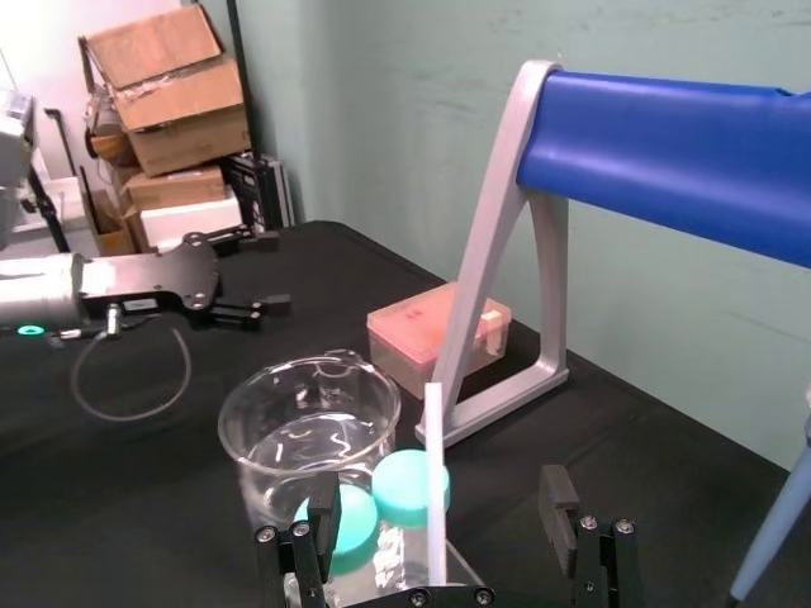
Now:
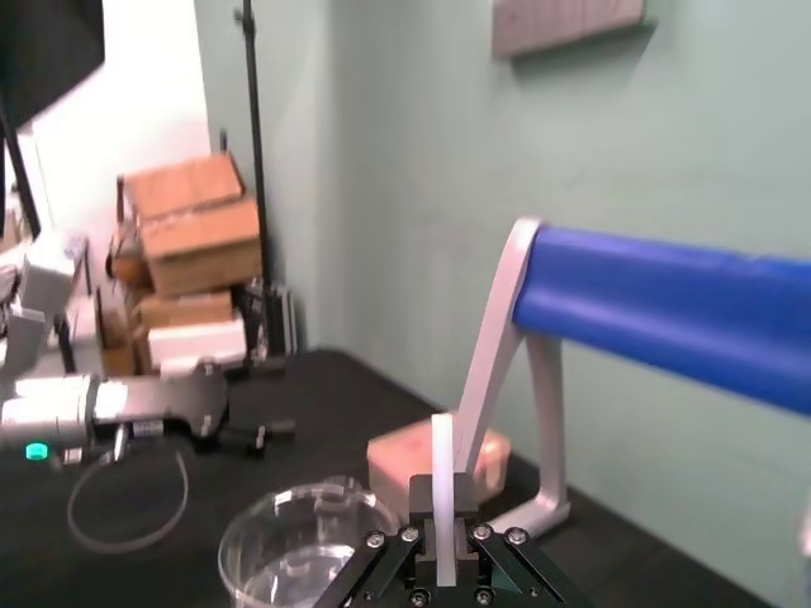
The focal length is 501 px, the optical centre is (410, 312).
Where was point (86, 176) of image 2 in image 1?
[43, 37]
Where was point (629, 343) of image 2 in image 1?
[644, 200]
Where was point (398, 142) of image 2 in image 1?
out of view
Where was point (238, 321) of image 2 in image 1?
[232, 199]
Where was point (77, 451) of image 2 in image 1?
[75, 331]
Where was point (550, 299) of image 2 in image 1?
[559, 153]
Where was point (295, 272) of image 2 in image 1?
[286, 143]
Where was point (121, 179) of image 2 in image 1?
[82, 39]
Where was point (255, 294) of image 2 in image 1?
[246, 170]
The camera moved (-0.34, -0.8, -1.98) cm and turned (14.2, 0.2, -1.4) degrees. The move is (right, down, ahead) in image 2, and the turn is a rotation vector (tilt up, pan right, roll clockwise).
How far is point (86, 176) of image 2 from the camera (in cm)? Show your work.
In image 1: (43, 37)
Lens distortion: small
With the camera's turn undone = (43, 37) rotated by (-14.2, -0.2, 1.4) degrees = (81, 174)
Parallax in x = 81 - 86 = -5 px, too small to triangulate
Estimated depth ~ 226.5 cm
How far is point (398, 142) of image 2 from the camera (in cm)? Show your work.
In image 1: out of view, so can't triangulate
Estimated depth ~ 112.1 cm
